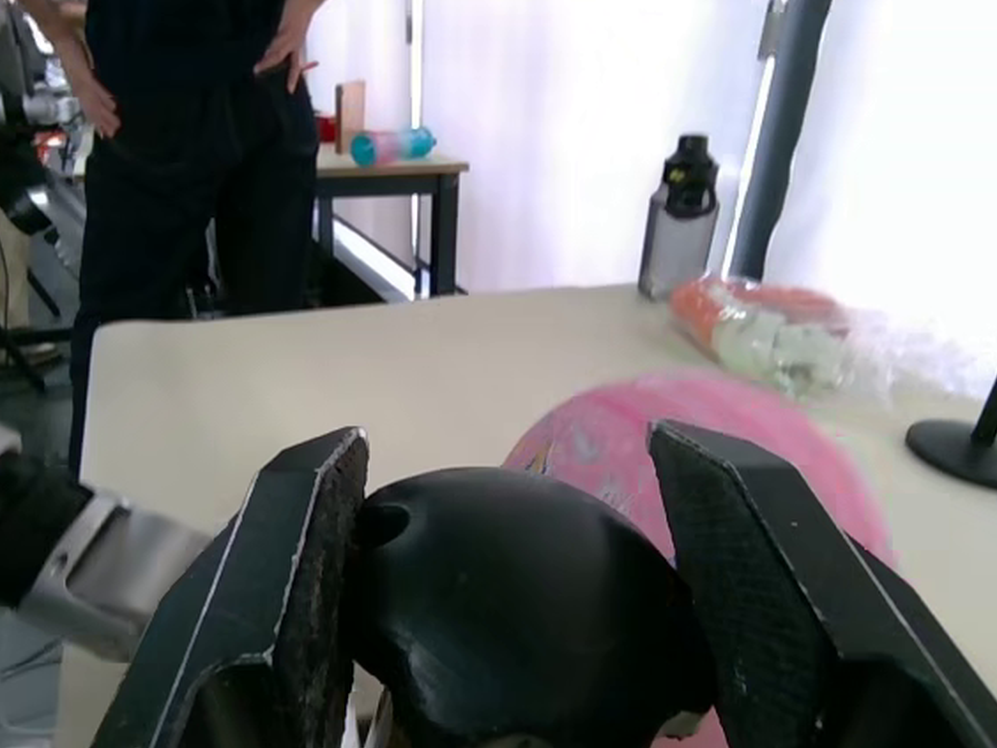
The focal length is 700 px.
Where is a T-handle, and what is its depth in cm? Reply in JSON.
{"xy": [518, 628], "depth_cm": 7.0}
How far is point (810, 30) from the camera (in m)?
0.899
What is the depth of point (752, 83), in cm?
99.8
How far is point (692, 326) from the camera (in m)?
0.742
